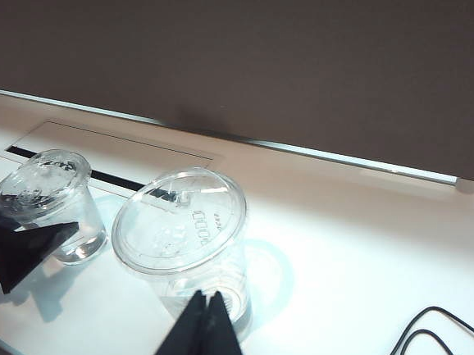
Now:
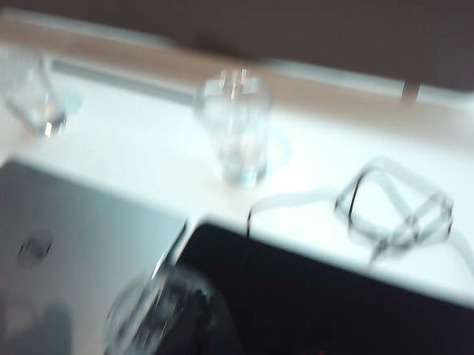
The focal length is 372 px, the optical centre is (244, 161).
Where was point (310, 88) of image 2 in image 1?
[319, 182]
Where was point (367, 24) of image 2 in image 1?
[394, 97]
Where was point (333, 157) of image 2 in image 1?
[356, 296]
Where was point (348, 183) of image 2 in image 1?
[383, 348]
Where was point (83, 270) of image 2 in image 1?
out of view
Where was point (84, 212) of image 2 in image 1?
out of view
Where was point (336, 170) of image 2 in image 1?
[362, 322]
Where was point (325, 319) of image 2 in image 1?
out of view
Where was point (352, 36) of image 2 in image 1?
[373, 114]
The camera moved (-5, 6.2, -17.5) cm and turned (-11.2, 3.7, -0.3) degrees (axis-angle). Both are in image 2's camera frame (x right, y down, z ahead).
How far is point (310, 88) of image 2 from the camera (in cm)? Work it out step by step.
Match in image 1: (319, 182)
Lens distortion: small
Without the rotation = (319, 182) rotated by (11.2, -3.7, 0.3) degrees = (295, 109)
Shift in y = 109 - 88 = 21 px
Pixels from centre = 109 - 161 = -52 px
Depth = (focal length × move down - pixels from centre × move ahead) / shift = (372 × 6.2 - (-52) × (-17.5)) / 21 = (2306.4 - 910) / 21 = 1396.4 / 21 = 66.5 cm
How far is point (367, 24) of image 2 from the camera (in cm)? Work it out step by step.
Match in image 1: (394, 97)
Lens distortion: small
Without the rotation = (394, 97) rotated by (11.2, -3.7, 0.3) degrees = (374, 22)
Shift in x = 374 - 367 = 7 px, too small to triangulate
Depth ≈ 54.9 cm
